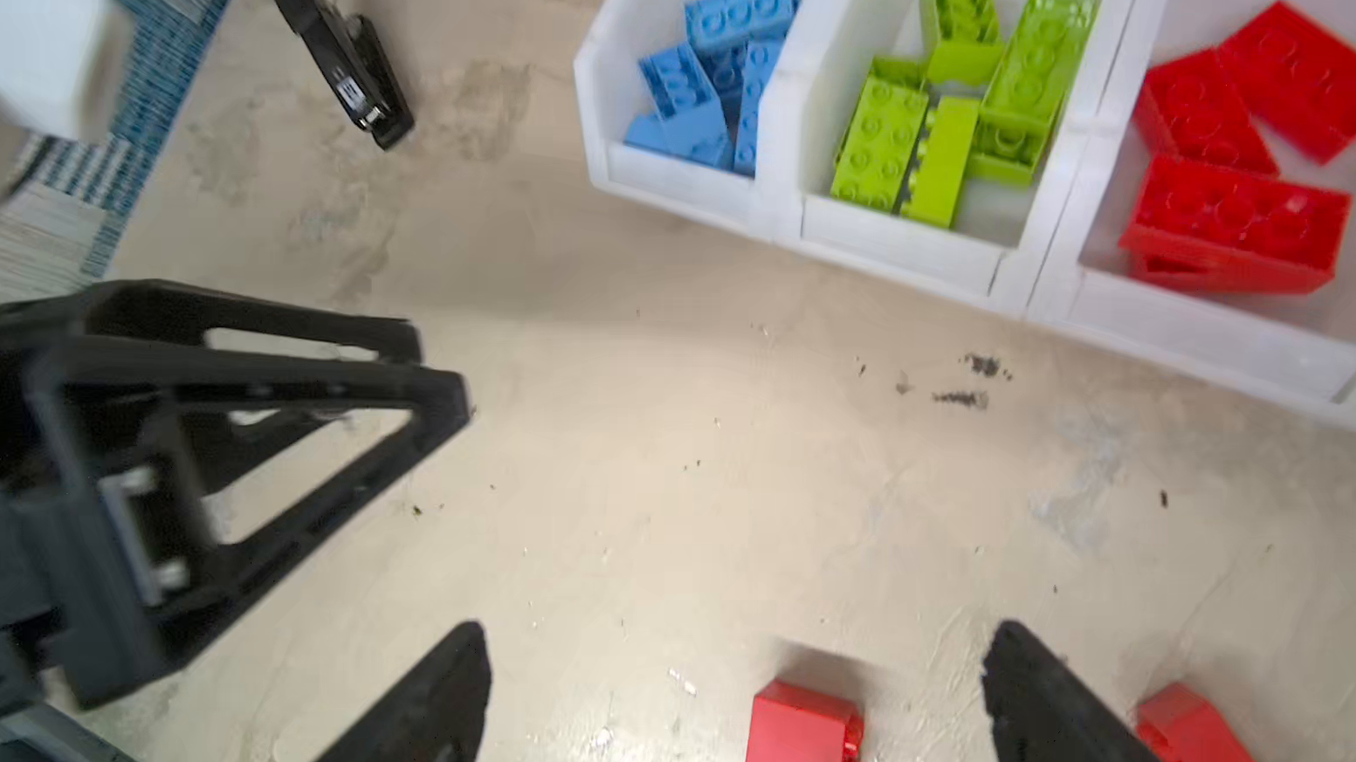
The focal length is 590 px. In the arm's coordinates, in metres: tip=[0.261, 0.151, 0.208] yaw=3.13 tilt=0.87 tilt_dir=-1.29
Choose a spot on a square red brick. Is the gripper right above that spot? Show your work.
Square red brick: pixel (803, 748)
Going straight down, the gripper lands at: (869, 605)
Gap right in the image ≈ -0.026 m
Gap up in the image ≈ -0.048 m
Image right, in the arm's axes = (cos(yaw), sin(yaw)) = (cos(3.13), sin(3.13)) = (-1.000, 0.012)
Image up, in the arm's axes = (-sin(yaw), cos(yaw)) = (-0.012, -1.000)
Move = gap right * image right + gap up * image up = -0.026 * (-1.000, 0.012) + (-0.048) * (-0.012, -1.000) = (0.027, 0.048) m
New position = tip + move = (0.261, 0.151) + (0.027, 0.048) = (0.288, 0.199) m
Distance to move = sqrt(0.027^2 + 0.048^2) = 0.055 m
Lined up (within 0.02 m)? 0.055 >= 0.02, so no
